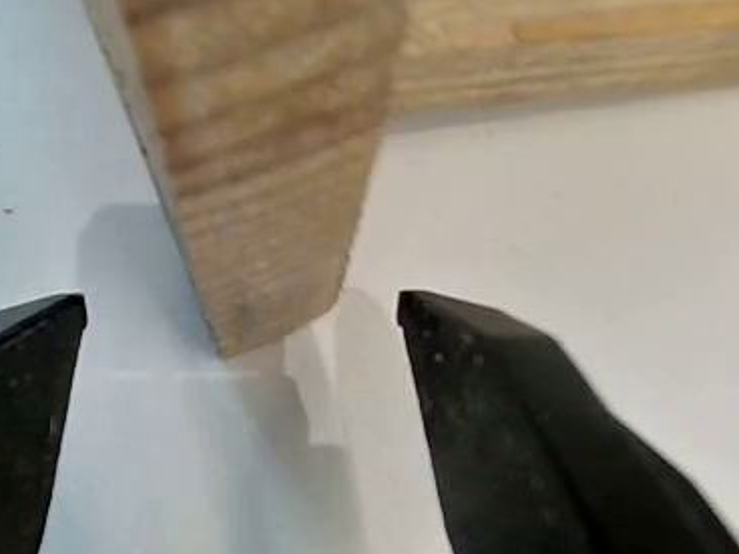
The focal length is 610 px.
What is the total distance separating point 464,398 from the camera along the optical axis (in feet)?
0.270

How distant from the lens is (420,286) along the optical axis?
129mm

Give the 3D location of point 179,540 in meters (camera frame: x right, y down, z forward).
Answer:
(-0.032, 0.045, 0.101)

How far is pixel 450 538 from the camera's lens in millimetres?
89

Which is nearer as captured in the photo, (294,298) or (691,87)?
(294,298)

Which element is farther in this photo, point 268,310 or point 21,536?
point 268,310

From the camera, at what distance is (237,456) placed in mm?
109

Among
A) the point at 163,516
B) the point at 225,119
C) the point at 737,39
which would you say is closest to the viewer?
the point at 225,119

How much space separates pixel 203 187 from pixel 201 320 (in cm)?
5.8

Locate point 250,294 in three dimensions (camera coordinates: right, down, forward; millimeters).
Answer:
(-19, 3, 95)

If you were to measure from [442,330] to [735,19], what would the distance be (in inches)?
4.33

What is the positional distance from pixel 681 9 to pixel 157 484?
0.480ft

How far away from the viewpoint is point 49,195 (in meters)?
0.121

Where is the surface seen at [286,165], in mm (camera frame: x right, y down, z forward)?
(-10, -13, 69)

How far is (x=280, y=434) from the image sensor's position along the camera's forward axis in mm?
113

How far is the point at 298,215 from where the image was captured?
0.265 ft

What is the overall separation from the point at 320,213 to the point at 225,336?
36 mm

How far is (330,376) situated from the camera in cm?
11.9

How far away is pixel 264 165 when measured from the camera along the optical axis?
6.7 cm

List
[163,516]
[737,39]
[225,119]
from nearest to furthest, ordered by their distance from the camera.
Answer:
[225,119]
[163,516]
[737,39]

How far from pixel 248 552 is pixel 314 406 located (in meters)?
0.028

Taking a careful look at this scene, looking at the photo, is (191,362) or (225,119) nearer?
(225,119)

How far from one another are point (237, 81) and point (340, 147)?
0.060 ft
